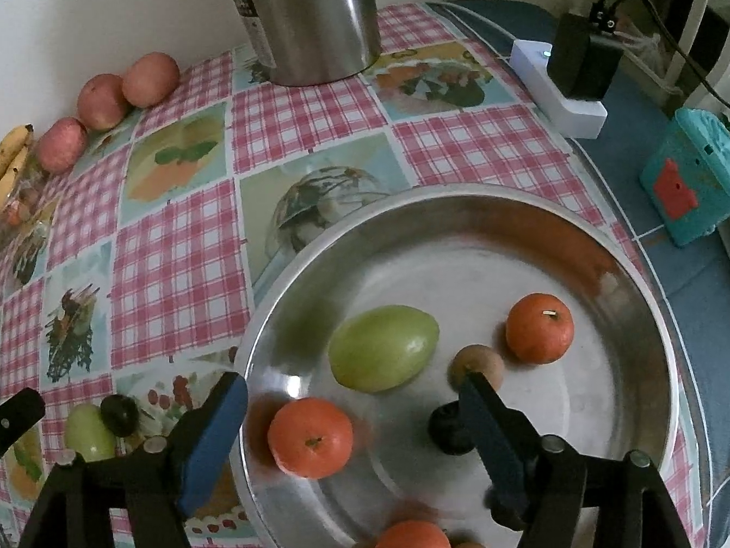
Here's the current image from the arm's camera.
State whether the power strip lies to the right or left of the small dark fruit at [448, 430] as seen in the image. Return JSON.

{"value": "right"}

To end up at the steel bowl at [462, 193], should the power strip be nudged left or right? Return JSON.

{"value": "left"}

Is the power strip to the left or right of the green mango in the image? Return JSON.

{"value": "right"}

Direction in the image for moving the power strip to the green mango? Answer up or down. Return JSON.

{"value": "down"}

